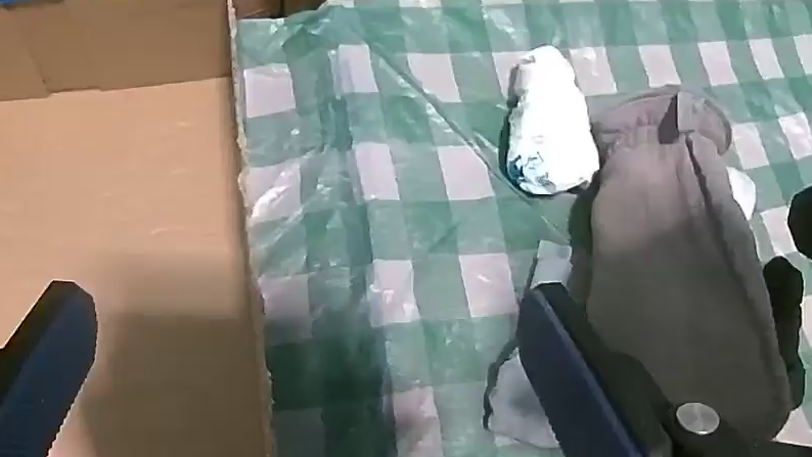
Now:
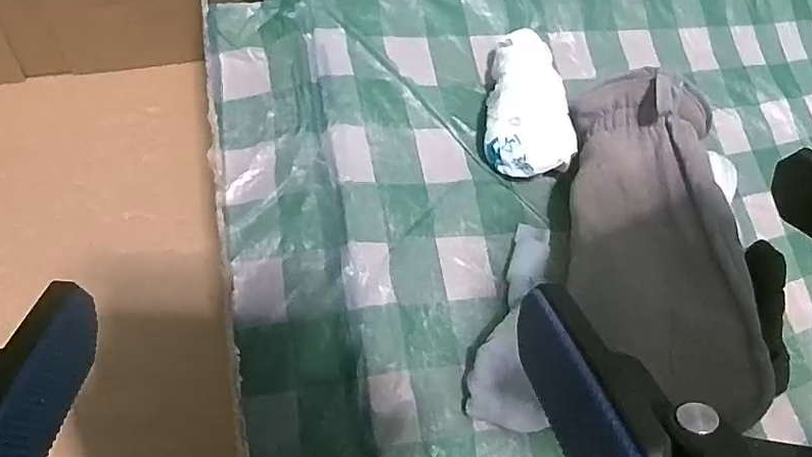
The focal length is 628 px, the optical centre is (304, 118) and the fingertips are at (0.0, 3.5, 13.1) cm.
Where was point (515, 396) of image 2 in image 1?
[534, 410]
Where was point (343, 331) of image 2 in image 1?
[367, 348]
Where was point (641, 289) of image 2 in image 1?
[662, 305]
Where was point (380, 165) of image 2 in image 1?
[405, 182]
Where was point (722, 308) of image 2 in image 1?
[741, 322]
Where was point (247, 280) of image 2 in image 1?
[274, 297]
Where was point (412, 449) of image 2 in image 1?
out of view
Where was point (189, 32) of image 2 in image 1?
[216, 49]
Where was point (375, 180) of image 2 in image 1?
[400, 197]
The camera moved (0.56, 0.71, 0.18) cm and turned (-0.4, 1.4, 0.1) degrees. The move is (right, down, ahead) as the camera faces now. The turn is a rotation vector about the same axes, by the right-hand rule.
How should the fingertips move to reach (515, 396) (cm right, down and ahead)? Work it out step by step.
In image 1: (534, 410)
Lens distortion: too large to triangulate
Depth by eye ≈ 26.3 cm
Right of the camera ≈ 9.9 cm
Down from the camera ≈ 13.1 cm
From the fingertips = (right, down, depth) - fingertips = (9.9, 13.1, 26.3) - (0.0, 3.5, 13.1) = (9.9, 9.6, 13.2) cm
Between the fingers? no
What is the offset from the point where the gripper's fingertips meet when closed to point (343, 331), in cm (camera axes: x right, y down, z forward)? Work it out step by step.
In image 1: (367, 348)
Lens distortion: too large to triangulate
Depth by eye ≈ 28.8 cm
Right of the camera ≈ 1.9 cm
Down from the camera ≈ 10.2 cm
From the fingertips = (right, down, depth) - fingertips = (1.9, 10.2, 28.8) - (0.0, 3.5, 13.1) = (1.9, 6.7, 15.7) cm
Between the fingers? no
